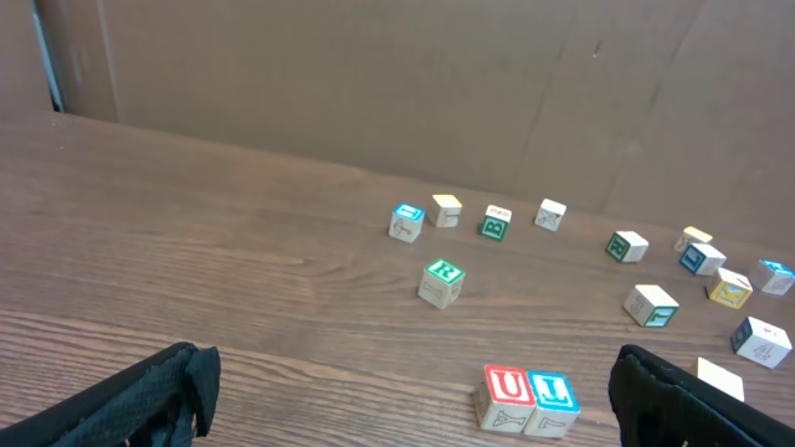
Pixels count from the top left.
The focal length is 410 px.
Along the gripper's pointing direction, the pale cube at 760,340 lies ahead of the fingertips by 0.218 meters.
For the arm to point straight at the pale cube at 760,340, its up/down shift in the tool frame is 0.190 meters down.
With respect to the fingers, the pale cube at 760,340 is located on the right.
